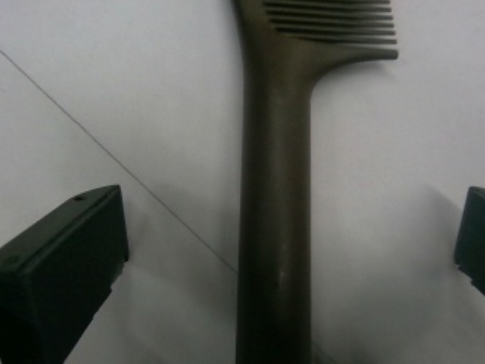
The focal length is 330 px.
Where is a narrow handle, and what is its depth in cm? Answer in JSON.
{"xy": [274, 335], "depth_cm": 7.2}
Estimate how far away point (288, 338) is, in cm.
7.2
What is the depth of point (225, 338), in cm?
9.5
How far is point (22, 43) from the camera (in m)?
0.10
